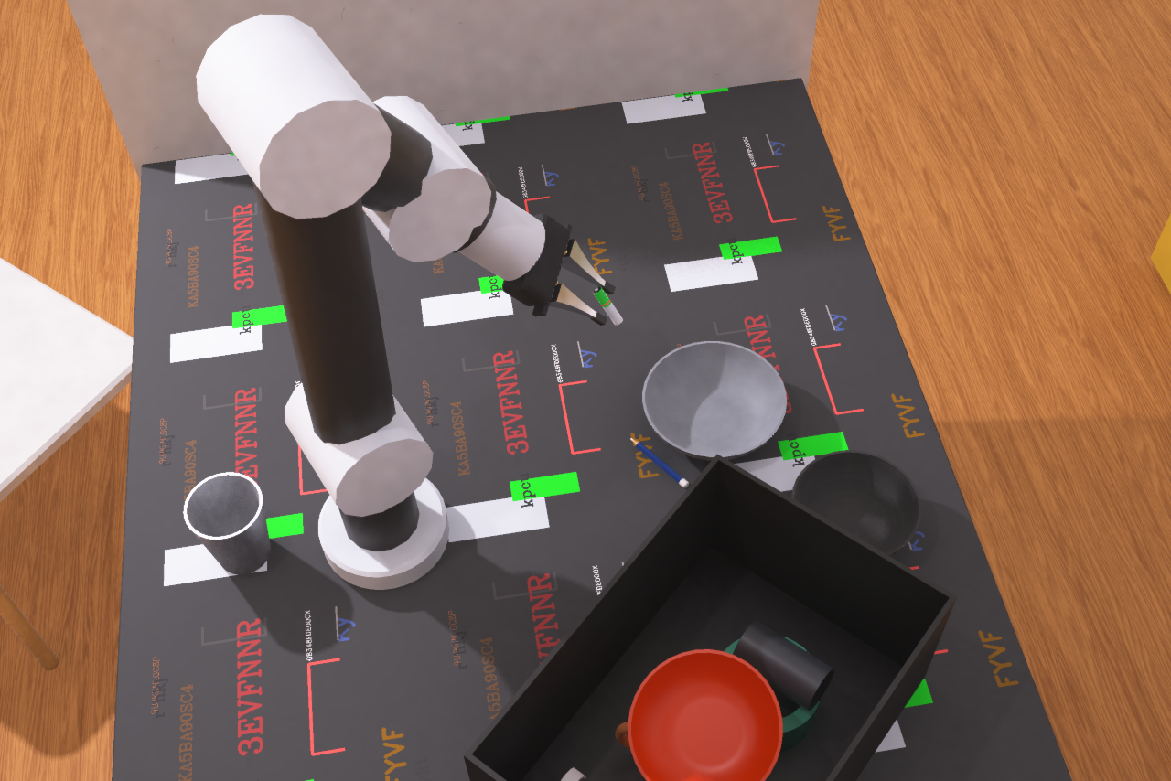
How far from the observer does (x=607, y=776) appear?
4.282 ft

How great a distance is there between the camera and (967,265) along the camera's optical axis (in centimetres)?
283.7

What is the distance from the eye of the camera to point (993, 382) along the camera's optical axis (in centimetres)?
265.6

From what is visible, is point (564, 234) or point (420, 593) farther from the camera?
point (420, 593)

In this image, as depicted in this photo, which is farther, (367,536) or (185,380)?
(185,380)

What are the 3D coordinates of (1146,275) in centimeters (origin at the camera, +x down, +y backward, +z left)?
(-23.7, -280.7, -115.8)

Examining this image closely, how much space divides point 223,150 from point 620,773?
1.013 m

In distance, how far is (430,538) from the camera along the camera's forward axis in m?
1.431

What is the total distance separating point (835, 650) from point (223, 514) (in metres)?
0.657

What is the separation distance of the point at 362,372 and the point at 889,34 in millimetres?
2437

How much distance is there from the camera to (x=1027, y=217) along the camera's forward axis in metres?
2.914

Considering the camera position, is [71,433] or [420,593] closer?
[420,593]

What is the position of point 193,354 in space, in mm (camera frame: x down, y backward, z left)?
(-43, -1633, 470)

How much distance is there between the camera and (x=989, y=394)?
2.640 metres

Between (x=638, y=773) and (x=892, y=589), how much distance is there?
30.0 cm

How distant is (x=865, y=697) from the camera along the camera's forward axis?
1346mm

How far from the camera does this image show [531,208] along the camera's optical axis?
1.760m
